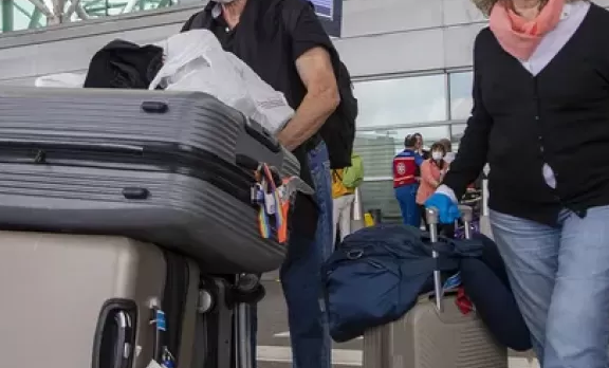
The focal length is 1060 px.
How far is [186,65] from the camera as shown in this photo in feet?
9.86

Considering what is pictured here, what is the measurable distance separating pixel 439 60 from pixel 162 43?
14.9 meters

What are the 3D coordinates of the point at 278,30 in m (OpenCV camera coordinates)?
(-0.09, -0.55, 3.81)

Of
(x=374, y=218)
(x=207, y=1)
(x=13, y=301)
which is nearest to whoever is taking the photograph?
(x=13, y=301)

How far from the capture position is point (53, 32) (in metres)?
22.0

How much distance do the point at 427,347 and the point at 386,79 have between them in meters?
15.4

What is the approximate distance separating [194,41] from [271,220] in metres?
0.63

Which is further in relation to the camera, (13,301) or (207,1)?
(207,1)

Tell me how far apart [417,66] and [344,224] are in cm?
415

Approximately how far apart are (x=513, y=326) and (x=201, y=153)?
1433 millimetres

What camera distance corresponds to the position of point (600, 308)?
3.11m

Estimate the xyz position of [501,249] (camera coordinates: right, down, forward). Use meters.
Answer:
(0.63, 0.21, 3.44)

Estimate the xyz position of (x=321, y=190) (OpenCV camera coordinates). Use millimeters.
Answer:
(65, 26, 3964)

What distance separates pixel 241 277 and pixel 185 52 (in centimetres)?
67

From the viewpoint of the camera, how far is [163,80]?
300 cm

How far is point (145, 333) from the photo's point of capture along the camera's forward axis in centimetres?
238

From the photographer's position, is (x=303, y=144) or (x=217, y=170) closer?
(x=217, y=170)

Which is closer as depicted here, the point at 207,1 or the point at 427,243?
the point at 427,243

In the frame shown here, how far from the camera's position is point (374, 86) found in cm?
1859

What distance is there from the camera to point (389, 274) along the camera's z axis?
3.29 meters

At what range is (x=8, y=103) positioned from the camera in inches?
98.8

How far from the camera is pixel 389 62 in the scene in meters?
18.2

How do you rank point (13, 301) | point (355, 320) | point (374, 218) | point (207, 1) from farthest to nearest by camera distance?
point (374, 218), point (207, 1), point (355, 320), point (13, 301)
